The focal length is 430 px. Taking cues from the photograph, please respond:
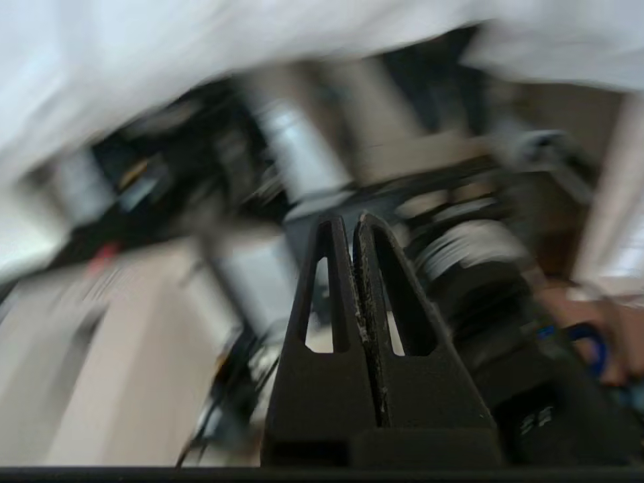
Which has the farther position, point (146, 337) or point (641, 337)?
point (641, 337)

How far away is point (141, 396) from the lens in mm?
297

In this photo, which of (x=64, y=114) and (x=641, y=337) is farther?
(x=641, y=337)

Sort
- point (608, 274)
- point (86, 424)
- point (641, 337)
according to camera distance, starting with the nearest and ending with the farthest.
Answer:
point (86, 424) → point (608, 274) → point (641, 337)

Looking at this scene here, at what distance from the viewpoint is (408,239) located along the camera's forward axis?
38.9cm

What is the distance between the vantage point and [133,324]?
0.336 metres

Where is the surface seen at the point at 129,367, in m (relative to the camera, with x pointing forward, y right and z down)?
(0.299, -0.134, 0.088)

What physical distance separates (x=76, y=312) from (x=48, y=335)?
0.027m

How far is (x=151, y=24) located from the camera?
274 millimetres

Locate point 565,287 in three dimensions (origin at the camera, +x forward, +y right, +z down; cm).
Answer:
(65.9, 37.3, 7.0)

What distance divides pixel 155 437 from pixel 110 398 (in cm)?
4.2

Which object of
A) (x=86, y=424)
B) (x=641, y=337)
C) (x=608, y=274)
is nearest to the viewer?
(x=86, y=424)

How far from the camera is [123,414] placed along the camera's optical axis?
0.908ft

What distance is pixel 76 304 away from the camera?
377mm

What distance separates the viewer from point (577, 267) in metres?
0.612

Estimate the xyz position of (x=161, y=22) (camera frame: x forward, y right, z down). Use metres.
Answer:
(0.275, -0.103, -0.140)

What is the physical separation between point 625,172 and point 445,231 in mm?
282

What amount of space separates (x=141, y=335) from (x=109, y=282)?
95mm

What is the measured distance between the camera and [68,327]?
358 mm

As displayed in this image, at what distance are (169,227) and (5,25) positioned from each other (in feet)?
0.722

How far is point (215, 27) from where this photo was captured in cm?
29.4

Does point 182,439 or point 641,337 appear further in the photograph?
point 641,337

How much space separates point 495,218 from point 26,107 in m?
0.371
